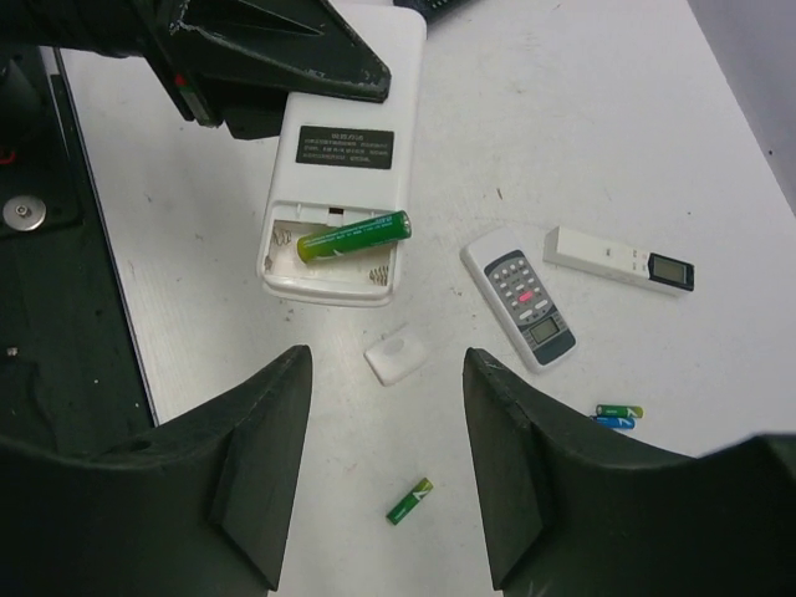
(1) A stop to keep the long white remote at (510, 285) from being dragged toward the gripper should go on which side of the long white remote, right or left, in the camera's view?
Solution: left
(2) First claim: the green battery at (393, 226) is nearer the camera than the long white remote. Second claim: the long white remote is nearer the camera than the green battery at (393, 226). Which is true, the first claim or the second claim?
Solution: the first claim
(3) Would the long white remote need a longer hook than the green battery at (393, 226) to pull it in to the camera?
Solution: yes
